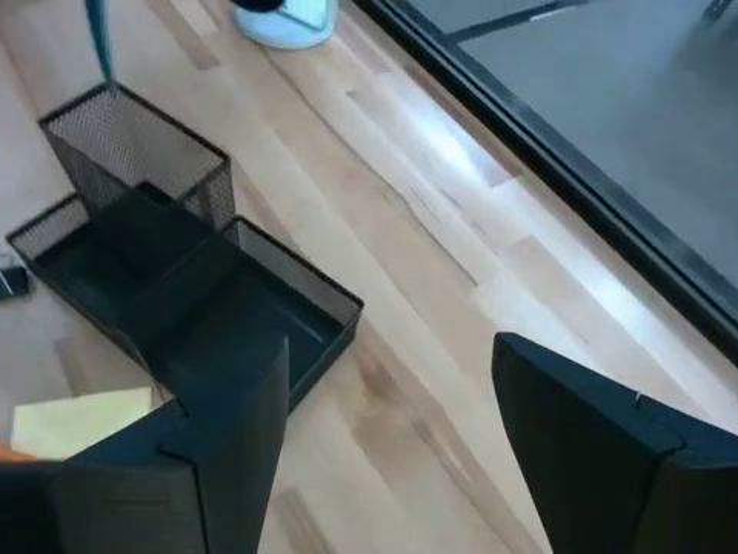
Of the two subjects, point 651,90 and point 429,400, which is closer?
point 429,400

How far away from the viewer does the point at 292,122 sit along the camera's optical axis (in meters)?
0.449

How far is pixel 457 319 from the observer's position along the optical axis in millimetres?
365

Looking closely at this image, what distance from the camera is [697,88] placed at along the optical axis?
2.106 meters

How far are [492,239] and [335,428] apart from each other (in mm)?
200

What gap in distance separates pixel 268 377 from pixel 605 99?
88.77 inches

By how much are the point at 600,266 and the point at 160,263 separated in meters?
0.338

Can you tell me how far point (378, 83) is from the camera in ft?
1.622

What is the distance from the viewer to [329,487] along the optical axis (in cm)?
29.2

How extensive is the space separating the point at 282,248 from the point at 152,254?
0.279 feet

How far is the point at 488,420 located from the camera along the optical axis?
32.8cm

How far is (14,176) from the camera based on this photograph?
37.3 centimetres

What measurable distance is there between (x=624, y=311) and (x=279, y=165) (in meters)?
0.300

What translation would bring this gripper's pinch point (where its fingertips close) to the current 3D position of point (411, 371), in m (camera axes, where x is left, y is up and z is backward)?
(-0.021, -0.046, -0.229)

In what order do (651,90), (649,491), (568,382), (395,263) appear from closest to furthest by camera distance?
(649,491), (568,382), (395,263), (651,90)

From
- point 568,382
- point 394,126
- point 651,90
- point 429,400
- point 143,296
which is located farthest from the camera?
point 651,90

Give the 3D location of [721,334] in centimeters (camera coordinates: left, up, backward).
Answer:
(-26.5, -4.3, -38.1)

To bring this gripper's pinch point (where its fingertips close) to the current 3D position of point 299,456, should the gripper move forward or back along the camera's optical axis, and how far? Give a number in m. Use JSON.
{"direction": "forward", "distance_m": 0.189}

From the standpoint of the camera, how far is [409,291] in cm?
37.2

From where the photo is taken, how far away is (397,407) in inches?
12.75

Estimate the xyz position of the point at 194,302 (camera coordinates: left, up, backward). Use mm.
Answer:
(117, -17, -333)

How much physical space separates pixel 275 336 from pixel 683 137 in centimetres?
211.0

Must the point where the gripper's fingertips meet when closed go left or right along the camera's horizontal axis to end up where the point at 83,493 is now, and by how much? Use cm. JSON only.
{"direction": "left", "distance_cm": 2.9}

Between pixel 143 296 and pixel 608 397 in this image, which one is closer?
pixel 608 397

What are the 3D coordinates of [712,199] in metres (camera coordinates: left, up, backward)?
(-1.197, 0.270, -1.761)

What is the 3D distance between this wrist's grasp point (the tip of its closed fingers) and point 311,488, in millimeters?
213

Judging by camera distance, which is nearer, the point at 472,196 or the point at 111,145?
the point at 111,145
